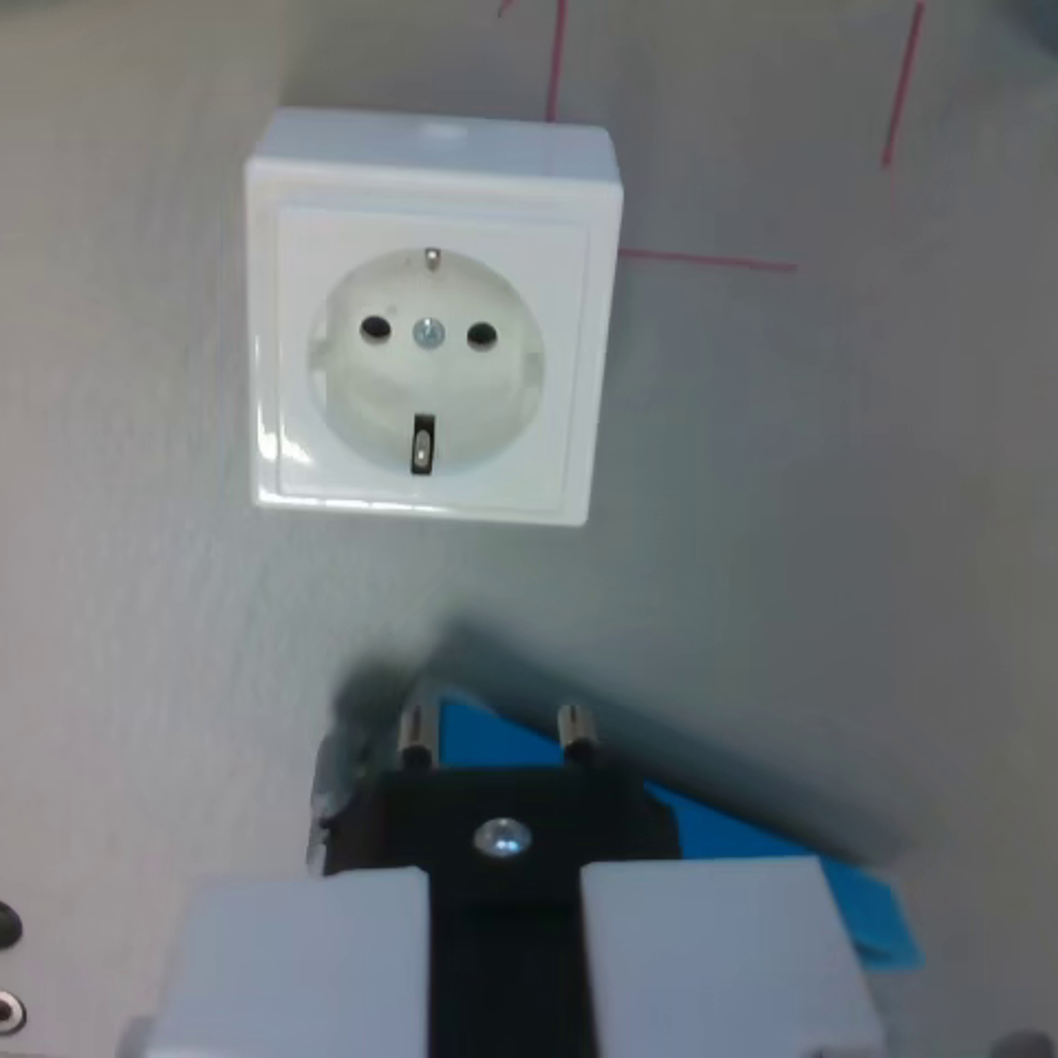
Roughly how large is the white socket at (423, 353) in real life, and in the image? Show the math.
True span ≈ 7.2 cm
Opposite edges: (413, 512), (438, 121)
Span in pixels = √((438 - 413)² + (512 - 121)²) = 392 px
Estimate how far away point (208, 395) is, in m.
0.28
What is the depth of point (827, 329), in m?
0.27
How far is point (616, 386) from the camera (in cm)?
27.9
